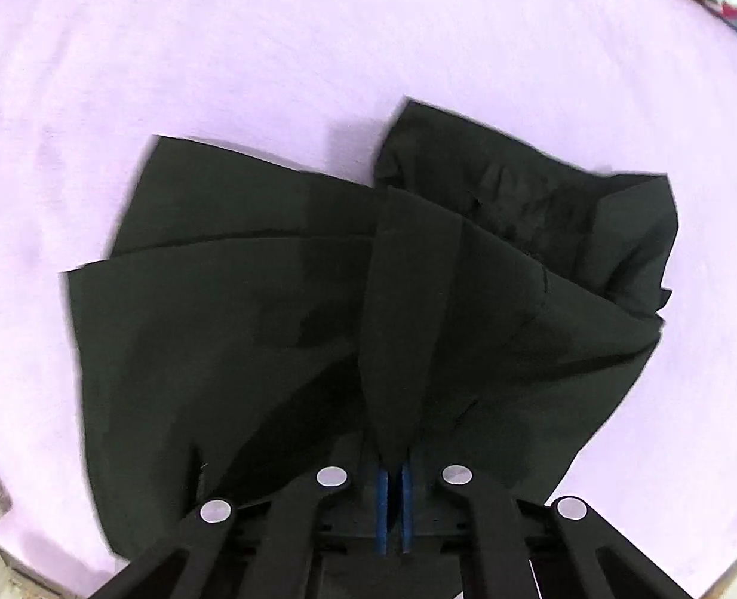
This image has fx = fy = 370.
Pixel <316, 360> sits 209 mm from the camera.
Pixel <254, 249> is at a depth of 204 mm.
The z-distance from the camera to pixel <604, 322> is 194 mm.
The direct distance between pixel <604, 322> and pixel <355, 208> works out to 167 mm.
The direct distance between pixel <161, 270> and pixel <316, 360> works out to 110 mm.
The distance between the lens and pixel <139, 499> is 205 mm.
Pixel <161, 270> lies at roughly 200 mm from the camera.
